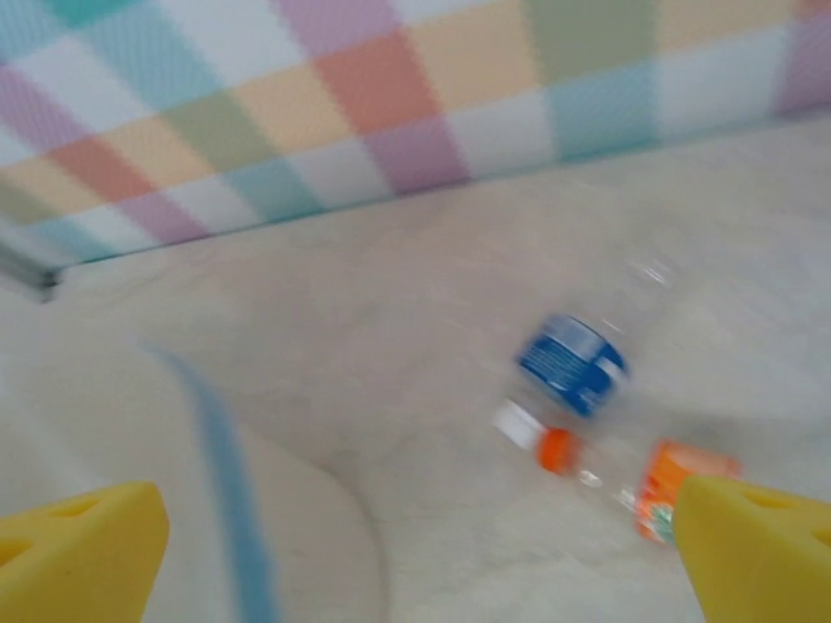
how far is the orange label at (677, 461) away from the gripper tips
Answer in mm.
I'd put it at 270 mm.

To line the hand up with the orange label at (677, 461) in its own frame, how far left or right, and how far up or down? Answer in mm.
It's 159 mm right and 142 mm down.

